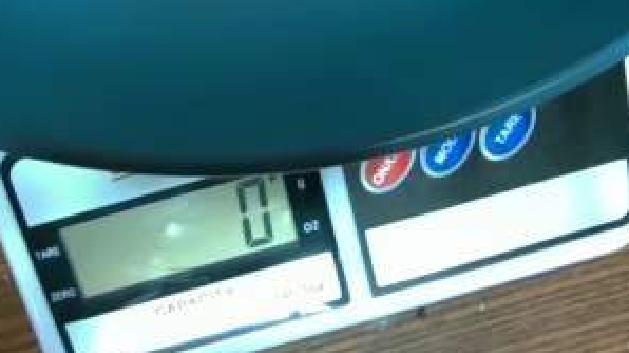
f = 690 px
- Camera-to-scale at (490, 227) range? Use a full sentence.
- The scale at (490, 227) sits 16.7cm from the camera.
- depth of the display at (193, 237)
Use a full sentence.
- The range from the camera to the display at (193, 237) is 15.6cm.
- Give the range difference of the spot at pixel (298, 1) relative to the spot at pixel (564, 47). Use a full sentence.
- With the spot at pixel (564, 47) set to zero depth, the spot at pixel (298, 1) sits at 4.6cm.
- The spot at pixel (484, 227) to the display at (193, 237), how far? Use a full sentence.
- A straight line from the spot at pixel (484, 227) to the display at (193, 237) would be 6.9cm long.
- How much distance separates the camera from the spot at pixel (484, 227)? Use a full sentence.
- From the lens, the spot at pixel (484, 227) is about 16.7cm away.
